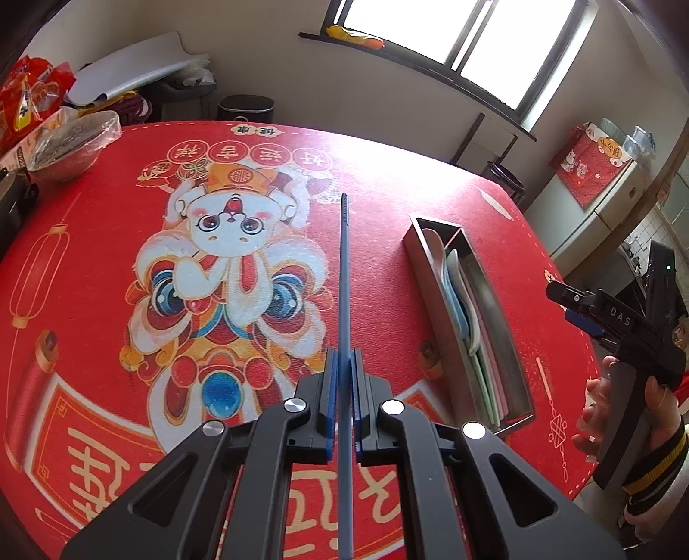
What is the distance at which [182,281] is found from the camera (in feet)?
0.74

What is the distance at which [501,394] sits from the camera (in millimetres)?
251

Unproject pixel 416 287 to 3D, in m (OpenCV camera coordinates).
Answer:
(0.090, 0.000, 0.315)

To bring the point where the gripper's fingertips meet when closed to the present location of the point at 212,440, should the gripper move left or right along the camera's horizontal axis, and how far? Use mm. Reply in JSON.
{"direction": "left", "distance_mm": 34}

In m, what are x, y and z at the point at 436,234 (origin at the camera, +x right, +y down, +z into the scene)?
(0.123, -0.068, 0.326)

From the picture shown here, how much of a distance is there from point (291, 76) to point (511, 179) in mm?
1239

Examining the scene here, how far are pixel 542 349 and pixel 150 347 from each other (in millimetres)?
512

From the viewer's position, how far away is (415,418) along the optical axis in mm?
68

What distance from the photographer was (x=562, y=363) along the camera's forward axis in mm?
329

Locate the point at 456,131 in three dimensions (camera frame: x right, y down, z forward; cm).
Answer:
(63.8, -87.2, 120.3)

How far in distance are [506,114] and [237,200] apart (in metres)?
1.77

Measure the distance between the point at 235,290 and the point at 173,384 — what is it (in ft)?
0.35

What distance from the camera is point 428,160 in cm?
58.1

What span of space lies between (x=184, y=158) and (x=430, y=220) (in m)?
0.39

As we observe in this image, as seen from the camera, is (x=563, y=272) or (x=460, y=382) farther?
(x=563, y=272)

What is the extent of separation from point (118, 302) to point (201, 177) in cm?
21.3

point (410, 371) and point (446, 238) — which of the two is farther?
point (446, 238)

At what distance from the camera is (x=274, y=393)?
7.85 inches

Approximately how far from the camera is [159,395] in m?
0.16

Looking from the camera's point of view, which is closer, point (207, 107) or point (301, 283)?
point (301, 283)

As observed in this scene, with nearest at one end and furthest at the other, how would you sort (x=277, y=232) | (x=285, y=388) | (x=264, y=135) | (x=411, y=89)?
(x=285, y=388)
(x=277, y=232)
(x=264, y=135)
(x=411, y=89)

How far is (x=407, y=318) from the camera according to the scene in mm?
282

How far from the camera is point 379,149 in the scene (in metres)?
0.52

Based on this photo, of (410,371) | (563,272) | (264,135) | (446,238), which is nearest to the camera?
(410,371)

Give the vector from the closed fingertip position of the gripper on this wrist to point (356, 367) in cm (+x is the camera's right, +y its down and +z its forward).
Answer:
(0.6, -0.3, -3.0)

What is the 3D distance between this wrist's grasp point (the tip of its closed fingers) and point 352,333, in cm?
12.3

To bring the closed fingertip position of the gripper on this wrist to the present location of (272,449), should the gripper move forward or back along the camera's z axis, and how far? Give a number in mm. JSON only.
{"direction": "back", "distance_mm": 76}
